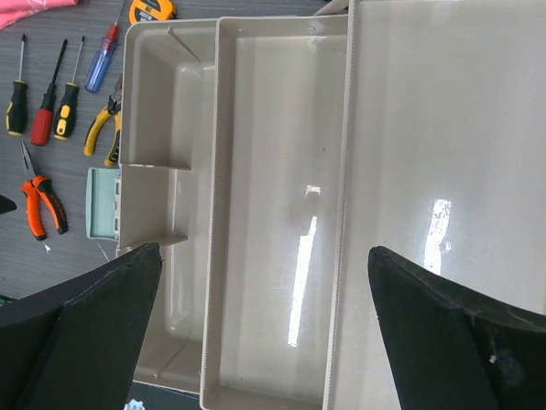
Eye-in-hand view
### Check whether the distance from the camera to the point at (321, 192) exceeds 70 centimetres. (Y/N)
N

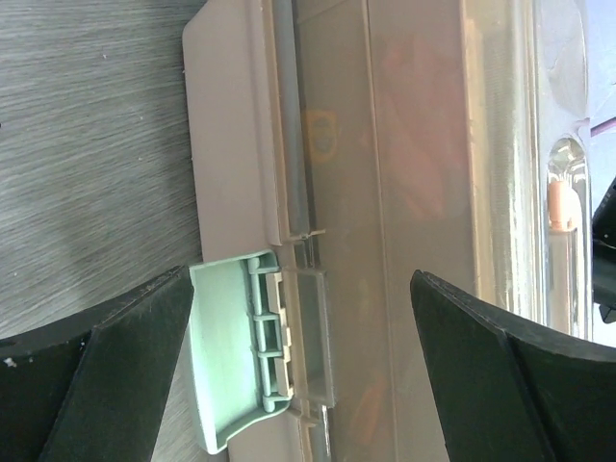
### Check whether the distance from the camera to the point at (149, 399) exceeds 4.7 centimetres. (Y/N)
Y

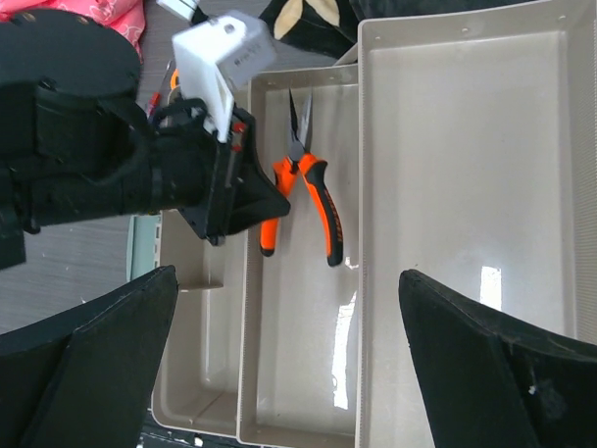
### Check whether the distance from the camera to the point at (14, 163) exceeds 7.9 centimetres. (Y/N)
Y

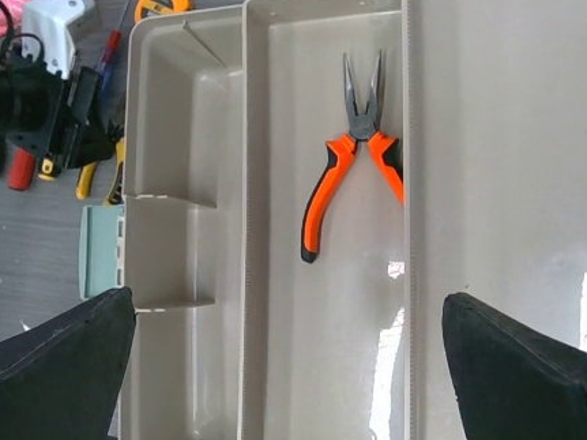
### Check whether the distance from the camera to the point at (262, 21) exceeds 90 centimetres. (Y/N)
N

